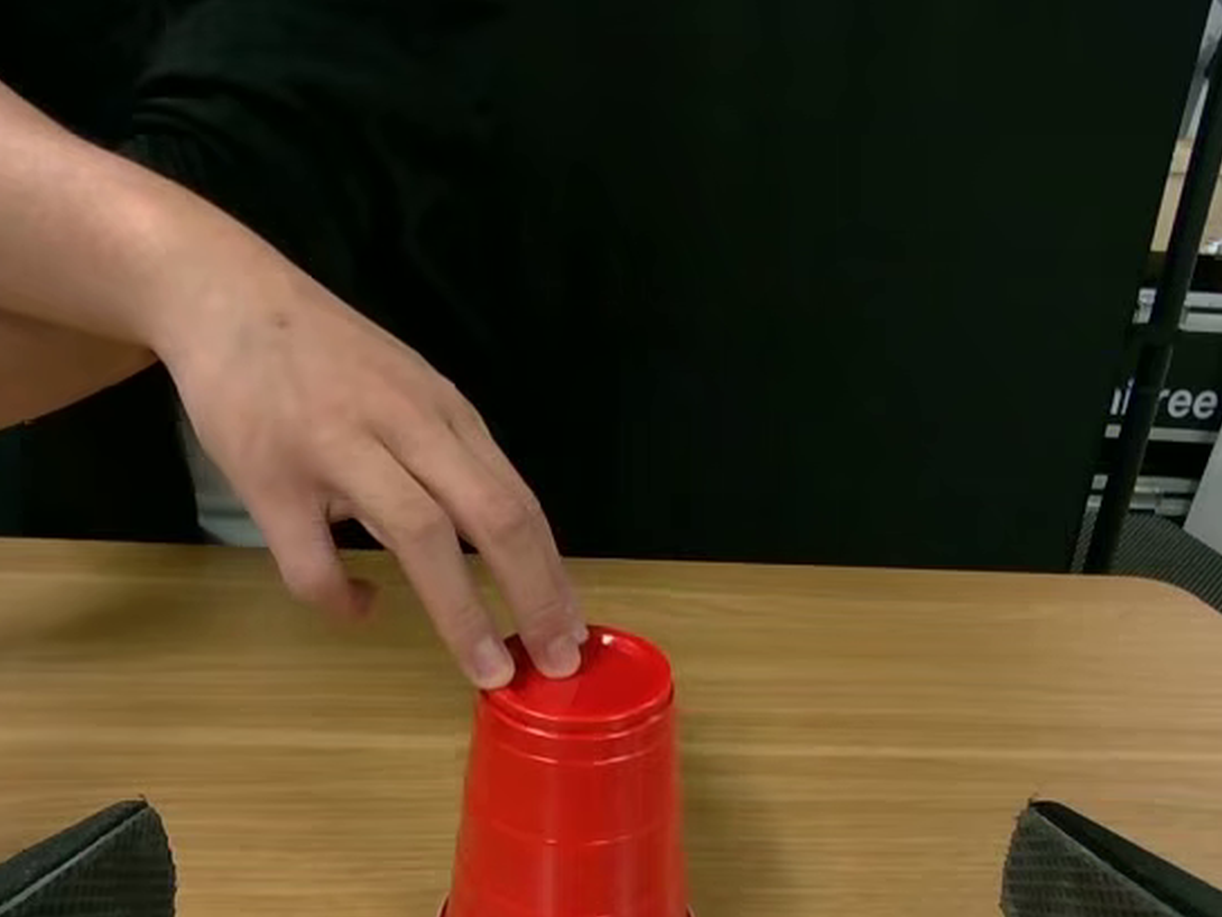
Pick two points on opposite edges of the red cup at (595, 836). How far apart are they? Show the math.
Physical span ~ 7.3 cm
Edge pixels: (460, 836), (680, 836)
Apparent span = 680 - 460 = 220 px
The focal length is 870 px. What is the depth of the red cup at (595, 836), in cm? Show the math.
Distance from the camera = focal length * physical span / apparent span = 870 * 7.3 / 220 = 28.9 cm
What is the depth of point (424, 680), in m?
0.482
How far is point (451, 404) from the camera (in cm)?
28.7
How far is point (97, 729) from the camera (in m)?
0.427
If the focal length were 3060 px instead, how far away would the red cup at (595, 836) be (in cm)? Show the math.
Distance from the camera = focal length * physical span / apparent span = 3060 * 7.3 / 220 = 101.5 cm
